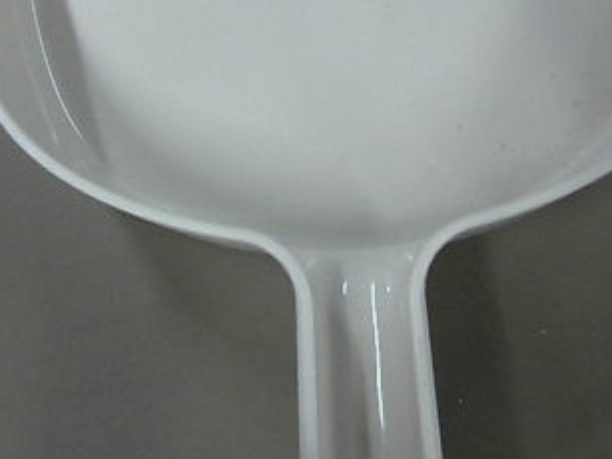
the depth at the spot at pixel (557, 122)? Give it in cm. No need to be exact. 29 centimeters
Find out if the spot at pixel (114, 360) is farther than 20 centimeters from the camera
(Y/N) Y
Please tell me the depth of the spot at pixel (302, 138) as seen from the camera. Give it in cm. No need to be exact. 29 centimeters
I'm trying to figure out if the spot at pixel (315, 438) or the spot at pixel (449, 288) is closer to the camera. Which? the spot at pixel (315, 438)
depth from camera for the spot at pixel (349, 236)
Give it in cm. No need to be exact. 28 centimeters
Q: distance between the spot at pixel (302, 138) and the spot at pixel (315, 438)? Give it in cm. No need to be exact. 12 centimeters
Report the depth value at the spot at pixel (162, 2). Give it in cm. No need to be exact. 31 centimeters
